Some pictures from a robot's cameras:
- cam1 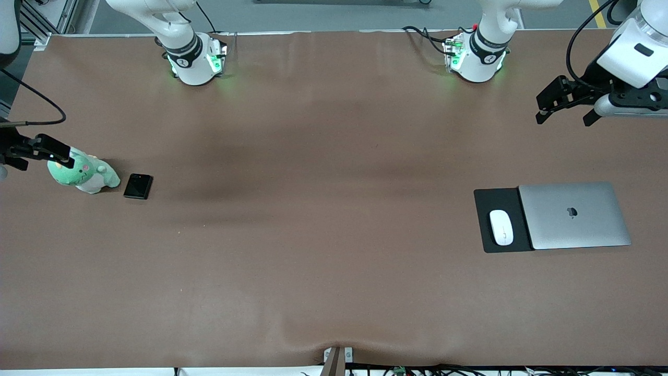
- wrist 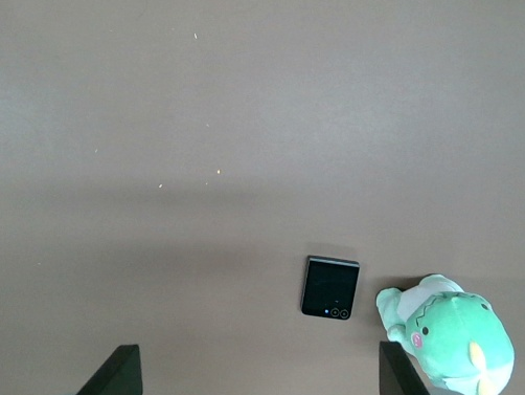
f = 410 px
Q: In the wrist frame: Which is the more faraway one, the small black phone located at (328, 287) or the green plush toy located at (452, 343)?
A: The small black phone.
